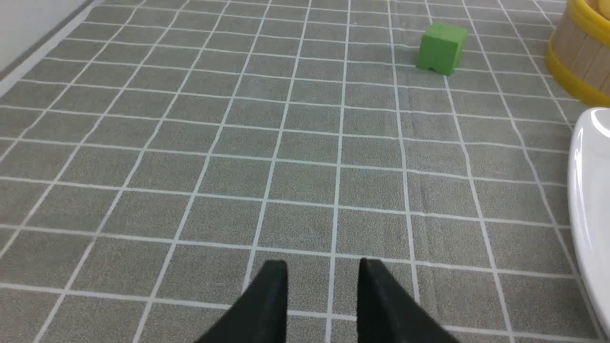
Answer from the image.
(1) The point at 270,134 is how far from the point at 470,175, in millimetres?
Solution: Approx. 154 mm.
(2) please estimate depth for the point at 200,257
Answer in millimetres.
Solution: Approx. 256 mm.
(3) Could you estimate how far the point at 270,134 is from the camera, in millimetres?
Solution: Approx. 343 mm.
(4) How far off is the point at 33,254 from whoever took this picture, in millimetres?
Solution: Approx. 254 mm.
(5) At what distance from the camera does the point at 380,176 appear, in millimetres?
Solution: Approx. 311 mm.
